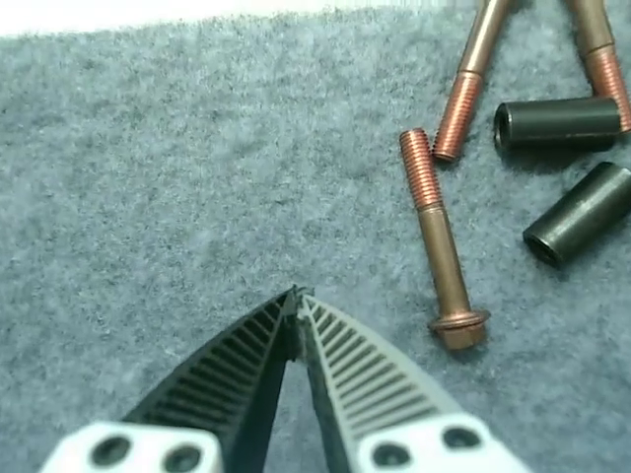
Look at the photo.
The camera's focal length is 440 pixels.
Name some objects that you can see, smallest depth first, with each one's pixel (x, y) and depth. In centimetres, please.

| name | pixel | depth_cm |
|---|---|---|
| black metal sleeve | [601, 199] | 13.9 |
| black metal sleeve | [588, 123] | 14.1 |
| copper flange bolt | [459, 326] | 14.1 |
| copper flange bolt | [595, 43] | 14.7 |
| copper flange bolt | [458, 112] | 15.2 |

